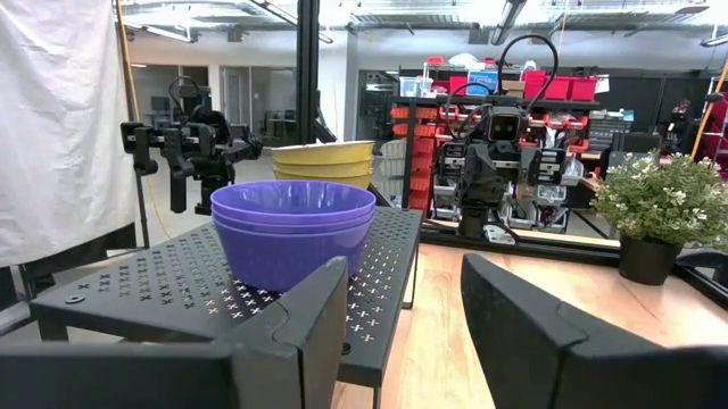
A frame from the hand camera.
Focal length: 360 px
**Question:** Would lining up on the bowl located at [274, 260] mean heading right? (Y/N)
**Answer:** N.

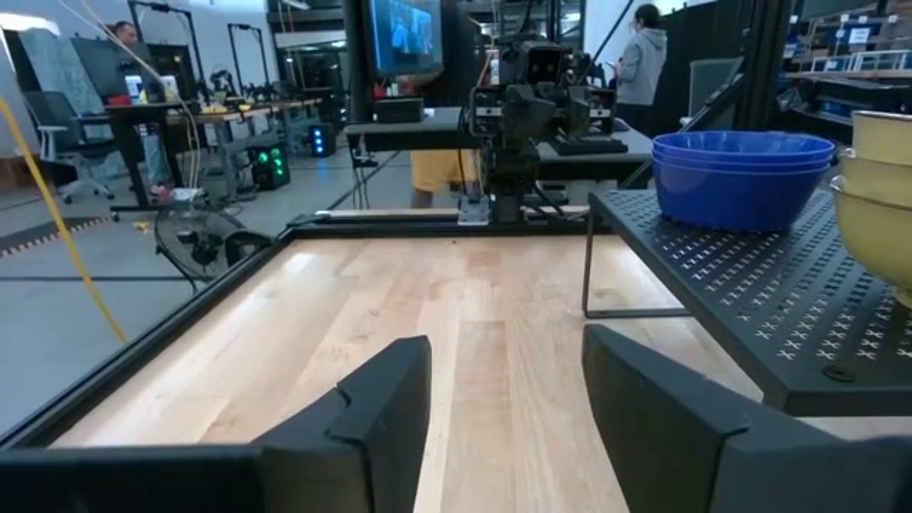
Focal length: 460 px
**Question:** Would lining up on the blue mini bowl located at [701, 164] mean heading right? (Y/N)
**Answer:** Y.

